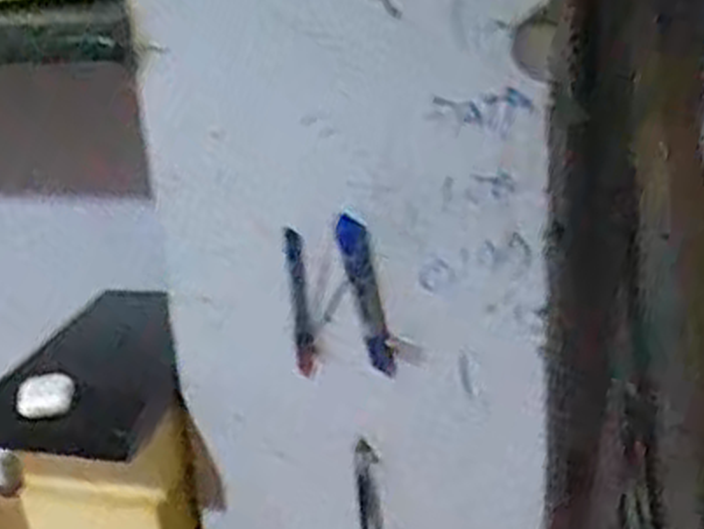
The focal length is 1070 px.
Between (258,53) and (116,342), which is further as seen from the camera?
(116,342)

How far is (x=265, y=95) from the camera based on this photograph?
0.885 metres

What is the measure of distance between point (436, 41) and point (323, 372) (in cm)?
29.6

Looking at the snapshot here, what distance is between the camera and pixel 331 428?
937mm

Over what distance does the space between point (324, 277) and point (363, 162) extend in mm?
101

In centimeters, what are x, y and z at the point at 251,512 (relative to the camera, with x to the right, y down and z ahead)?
(-9.5, 23.3, 99.9)

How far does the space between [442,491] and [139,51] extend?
0.456 metres

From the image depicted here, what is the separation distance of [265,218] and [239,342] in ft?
0.403

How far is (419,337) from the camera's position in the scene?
0.888m

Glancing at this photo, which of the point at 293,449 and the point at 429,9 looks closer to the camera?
the point at 429,9

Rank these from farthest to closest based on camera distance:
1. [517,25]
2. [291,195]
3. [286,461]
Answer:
[286,461]
[291,195]
[517,25]

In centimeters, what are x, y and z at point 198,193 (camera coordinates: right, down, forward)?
(-12.5, -5.8, 87.3)

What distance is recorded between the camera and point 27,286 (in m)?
1.244

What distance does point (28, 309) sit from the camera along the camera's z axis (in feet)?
4.131

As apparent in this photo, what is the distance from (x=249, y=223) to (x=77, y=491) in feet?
1.050

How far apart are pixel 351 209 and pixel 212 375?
206 mm

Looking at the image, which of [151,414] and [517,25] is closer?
[517,25]

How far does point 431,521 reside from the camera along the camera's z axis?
958 mm

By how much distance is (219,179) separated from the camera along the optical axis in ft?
2.817

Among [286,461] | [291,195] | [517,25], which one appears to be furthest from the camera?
[286,461]

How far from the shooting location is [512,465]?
929 millimetres

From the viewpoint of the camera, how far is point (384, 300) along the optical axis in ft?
2.898

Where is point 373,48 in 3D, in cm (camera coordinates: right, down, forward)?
(1.6, -16.1, 80.4)
